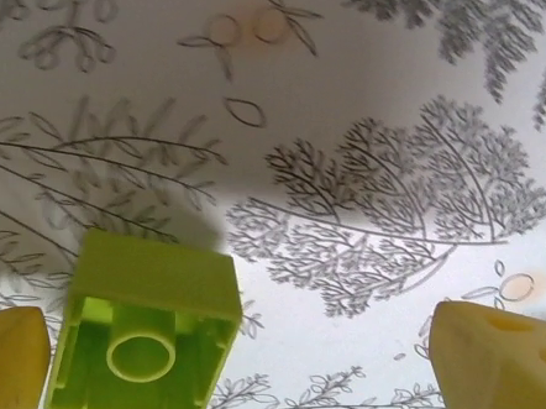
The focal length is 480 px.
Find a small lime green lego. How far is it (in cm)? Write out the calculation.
Pixel: (146, 328)
Endpoints: (63, 316), (228, 354)
Size in pixels = sqrt((228 - 63)^2 + (354 - 316)^2) = 169 px
True size ≈ 3.3 cm
Depth = focal length * true size / size in pixels = 480 * 3.3 / 169 = 9.4 cm
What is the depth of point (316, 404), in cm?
13.5
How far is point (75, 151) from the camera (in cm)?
9.6
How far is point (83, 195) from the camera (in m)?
0.100
